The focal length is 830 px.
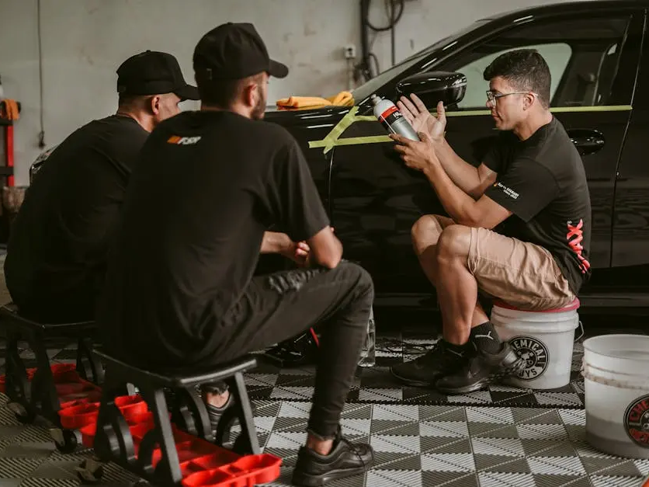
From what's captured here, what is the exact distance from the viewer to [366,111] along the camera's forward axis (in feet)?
10.9

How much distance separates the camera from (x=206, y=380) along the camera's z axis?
1.96 m

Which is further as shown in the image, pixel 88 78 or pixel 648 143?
pixel 88 78

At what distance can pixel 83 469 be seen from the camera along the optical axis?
2224mm

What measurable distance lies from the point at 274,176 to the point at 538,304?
1400 millimetres

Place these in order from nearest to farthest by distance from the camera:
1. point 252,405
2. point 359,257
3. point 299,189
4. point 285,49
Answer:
1. point 299,189
2. point 252,405
3. point 359,257
4. point 285,49

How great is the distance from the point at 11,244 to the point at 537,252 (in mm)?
1792

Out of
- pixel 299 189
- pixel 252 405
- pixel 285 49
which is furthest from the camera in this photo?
pixel 285 49

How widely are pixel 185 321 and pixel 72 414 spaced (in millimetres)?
690

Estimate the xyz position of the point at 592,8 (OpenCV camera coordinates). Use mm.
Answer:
(1112, -975, 3416)

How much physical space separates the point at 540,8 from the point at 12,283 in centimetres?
232

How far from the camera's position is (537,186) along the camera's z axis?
2.86m

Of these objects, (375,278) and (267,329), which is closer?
(267,329)

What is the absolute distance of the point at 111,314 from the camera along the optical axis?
2040 mm

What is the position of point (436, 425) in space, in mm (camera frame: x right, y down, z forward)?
(359, 582, 2641)

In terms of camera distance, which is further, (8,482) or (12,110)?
(12,110)

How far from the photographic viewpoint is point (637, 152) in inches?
130

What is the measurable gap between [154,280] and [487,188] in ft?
5.24

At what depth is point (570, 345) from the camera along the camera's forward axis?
117 inches

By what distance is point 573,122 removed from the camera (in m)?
3.31

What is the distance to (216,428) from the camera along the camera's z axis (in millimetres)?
2570

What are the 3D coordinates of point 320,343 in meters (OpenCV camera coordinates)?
(-0.01, 0.27, 2.23)

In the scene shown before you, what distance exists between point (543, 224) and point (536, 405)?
25.7 inches
